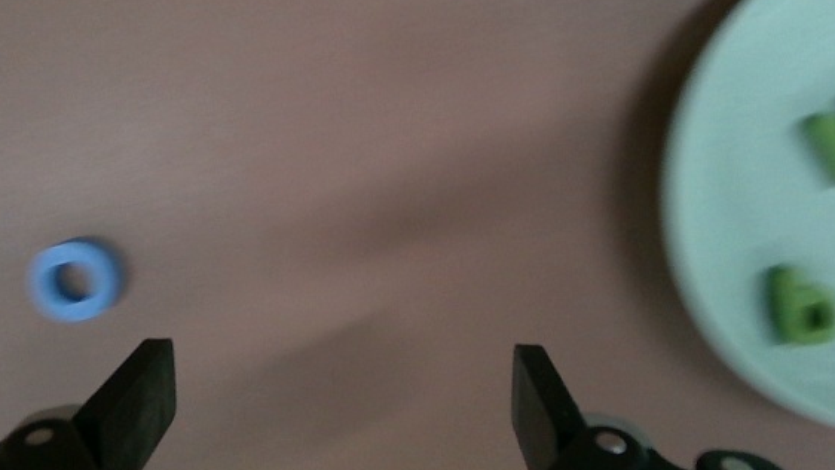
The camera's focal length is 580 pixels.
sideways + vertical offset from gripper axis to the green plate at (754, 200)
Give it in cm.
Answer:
Right 16.1 cm and up 3.7 cm
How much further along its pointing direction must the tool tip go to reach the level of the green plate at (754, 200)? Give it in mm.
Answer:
71 mm
